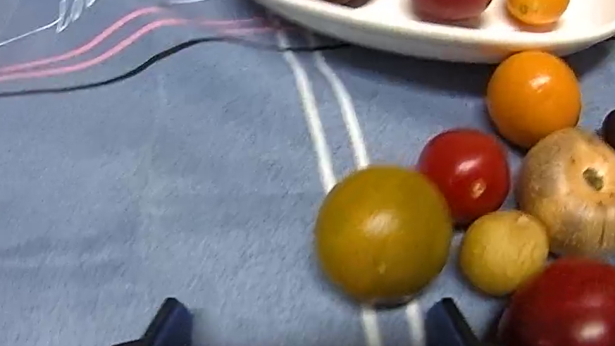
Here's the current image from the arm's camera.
[request] Does the green-yellow tomato stretch wider than 0.08 meters? Yes or no?
[reply] no
[request] How far are the green-yellow tomato at pixel (382, 232) and the dark red plum at pixel (571, 325) from each other? Tell me briefly.
[reply] Around 0.053 meters, point to point.
